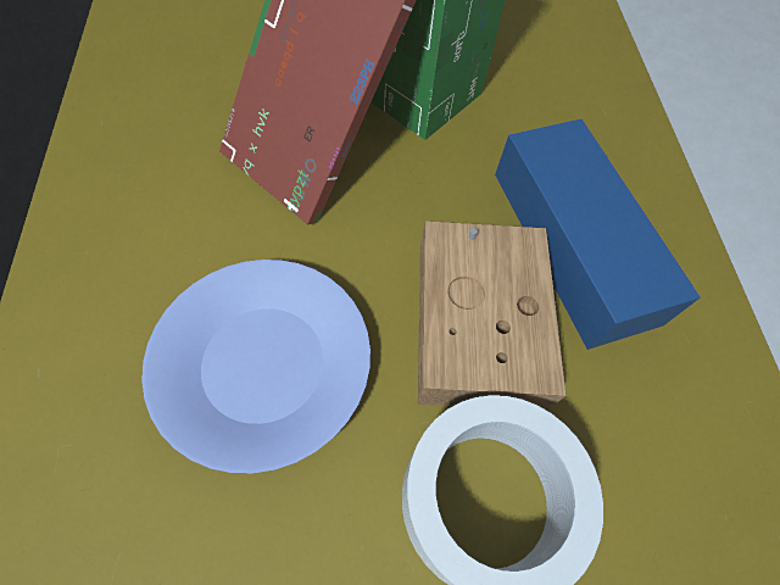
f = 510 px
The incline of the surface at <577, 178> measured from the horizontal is 0 degrees.
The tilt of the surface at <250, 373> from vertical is 90 degrees.
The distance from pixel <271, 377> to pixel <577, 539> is 8 in.
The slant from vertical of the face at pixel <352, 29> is 37 degrees.
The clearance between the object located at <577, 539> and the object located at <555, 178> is 3 in.
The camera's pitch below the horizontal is 63 degrees.
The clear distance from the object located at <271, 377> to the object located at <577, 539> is 2 in.
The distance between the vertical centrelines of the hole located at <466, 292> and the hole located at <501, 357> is 2 in.
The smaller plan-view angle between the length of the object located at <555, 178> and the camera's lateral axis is 72 degrees.
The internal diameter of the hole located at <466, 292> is 1 in.
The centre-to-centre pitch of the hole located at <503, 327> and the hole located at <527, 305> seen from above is 1 in.
